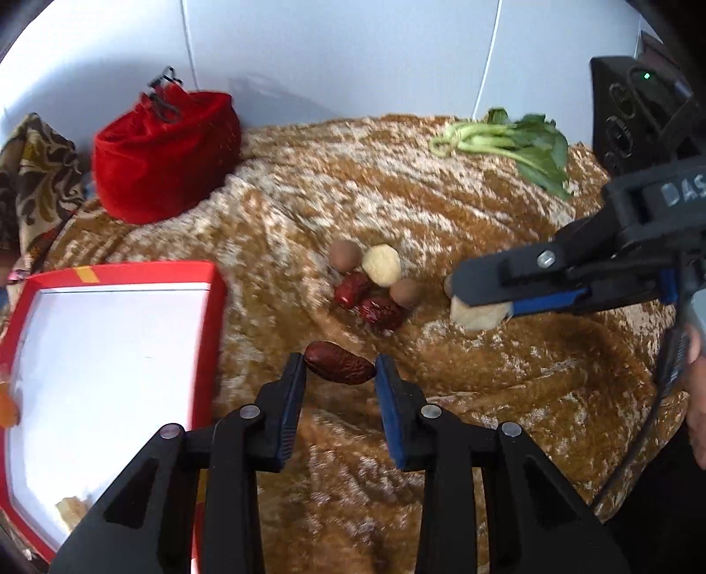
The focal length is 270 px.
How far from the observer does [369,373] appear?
114 mm

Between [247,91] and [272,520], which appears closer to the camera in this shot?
[272,520]

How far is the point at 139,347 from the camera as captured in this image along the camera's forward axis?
5.76 inches

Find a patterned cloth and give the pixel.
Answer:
(31, 177)

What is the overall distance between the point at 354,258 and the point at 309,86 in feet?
0.841

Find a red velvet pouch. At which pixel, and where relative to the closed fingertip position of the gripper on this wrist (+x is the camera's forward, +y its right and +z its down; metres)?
(163,155), offset (0.039, -0.145, -0.146)

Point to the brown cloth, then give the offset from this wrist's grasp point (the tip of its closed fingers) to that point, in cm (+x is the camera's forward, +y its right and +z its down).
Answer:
(508,398), offset (0.3, 10.2, 3.1)

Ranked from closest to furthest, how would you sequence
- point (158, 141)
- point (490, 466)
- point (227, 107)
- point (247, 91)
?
point (490, 466) → point (158, 141) → point (227, 107) → point (247, 91)

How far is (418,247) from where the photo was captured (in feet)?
0.676

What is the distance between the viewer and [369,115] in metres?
0.319

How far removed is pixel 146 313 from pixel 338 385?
144 millimetres

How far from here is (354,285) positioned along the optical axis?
6.94 inches

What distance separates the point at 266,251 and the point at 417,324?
4.70 inches

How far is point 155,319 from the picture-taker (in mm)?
159

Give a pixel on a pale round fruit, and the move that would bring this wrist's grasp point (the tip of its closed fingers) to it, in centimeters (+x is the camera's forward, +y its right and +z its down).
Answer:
(381,264), offset (5.4, 2.8, -5.2)

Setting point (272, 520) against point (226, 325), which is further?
point (226, 325)

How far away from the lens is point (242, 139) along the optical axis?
0.913 feet

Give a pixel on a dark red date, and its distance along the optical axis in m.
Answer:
(340,369), 0.114 m

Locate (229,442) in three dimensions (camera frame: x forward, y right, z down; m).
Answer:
(0.063, -0.031, 0.043)

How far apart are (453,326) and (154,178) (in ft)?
0.859

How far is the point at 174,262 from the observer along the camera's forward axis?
153 millimetres

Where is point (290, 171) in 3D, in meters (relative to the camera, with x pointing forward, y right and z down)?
(0.241, -0.048, -0.113)

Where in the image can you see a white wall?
(353, 53)
